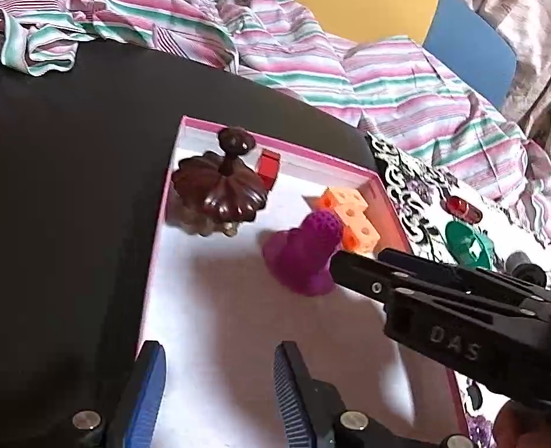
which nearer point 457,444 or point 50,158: Point 457,444
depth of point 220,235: 245 millimeters
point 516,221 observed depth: 638 millimeters
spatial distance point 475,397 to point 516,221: 541 millimeters
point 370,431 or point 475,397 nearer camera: Point 370,431
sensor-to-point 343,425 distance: 74 millimeters
